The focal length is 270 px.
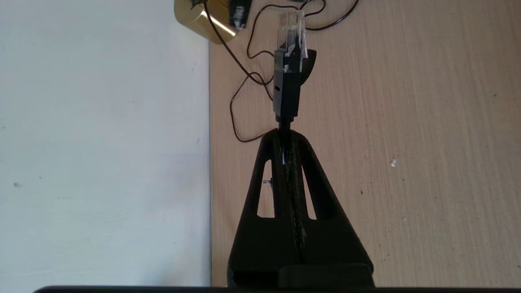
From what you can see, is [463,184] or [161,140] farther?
[161,140]

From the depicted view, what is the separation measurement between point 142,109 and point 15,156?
20.2cm

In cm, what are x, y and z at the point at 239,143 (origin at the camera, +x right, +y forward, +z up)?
(-4.5, 57.3, 1.5)

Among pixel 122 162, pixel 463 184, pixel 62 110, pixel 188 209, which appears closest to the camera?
pixel 463 184

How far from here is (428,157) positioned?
1.195 ft

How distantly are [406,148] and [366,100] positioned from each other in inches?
3.81

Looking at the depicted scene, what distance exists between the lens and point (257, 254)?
72 millimetres

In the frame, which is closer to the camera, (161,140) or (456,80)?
(456,80)

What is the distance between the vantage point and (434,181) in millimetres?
357

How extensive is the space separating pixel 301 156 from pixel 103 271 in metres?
0.44

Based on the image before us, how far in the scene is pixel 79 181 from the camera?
401mm

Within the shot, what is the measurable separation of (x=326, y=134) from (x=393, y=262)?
21.9 centimetres

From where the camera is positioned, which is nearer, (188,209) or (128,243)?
(128,243)

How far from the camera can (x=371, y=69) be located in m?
0.42

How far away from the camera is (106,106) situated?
0.45m

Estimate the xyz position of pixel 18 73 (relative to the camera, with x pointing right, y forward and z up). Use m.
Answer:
(-0.330, 0.362, 0.105)

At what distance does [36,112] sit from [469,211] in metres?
0.59

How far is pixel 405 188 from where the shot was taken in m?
0.38

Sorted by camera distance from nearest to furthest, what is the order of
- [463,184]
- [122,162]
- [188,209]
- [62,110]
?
[463,184] < [62,110] < [122,162] < [188,209]

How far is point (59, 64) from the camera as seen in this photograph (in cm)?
40.3

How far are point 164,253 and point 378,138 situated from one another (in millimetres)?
429

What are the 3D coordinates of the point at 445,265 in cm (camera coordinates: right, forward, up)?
(24.1, 34.1, -15.0)

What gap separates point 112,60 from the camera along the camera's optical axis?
1.535 feet
